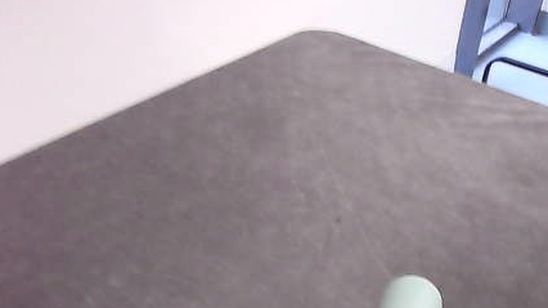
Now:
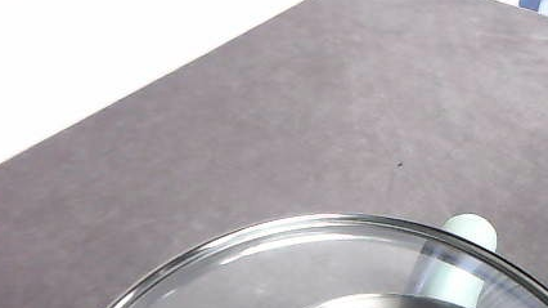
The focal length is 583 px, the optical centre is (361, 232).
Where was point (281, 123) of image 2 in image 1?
[214, 175]
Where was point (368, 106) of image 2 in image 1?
[306, 161]
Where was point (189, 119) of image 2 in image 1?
[115, 168]
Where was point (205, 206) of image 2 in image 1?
[126, 261]
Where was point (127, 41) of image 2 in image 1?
[52, 86]
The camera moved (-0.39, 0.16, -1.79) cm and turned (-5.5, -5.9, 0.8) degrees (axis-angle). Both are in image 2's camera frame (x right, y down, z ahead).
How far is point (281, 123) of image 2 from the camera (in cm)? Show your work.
Same point in image 1: (214, 175)
Lens distortion: small
Corrected for the turn = (214, 175) rotated by (5.5, 5.9, -0.8) degrees = (274, 121)
Disparity in x = 274 - 281 = -7 px, too small to triangulate
Depth ≈ 58.2 cm
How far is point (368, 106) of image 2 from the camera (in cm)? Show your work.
Same point in image 1: (306, 161)
Lens distortion: small
Corrected for the turn = (306, 161) rotated by (5.5, 5.9, -0.8) degrees = (364, 104)
Disparity in x = 364 - 368 = -4 px, too small to triangulate
Depth ≈ 60.6 cm
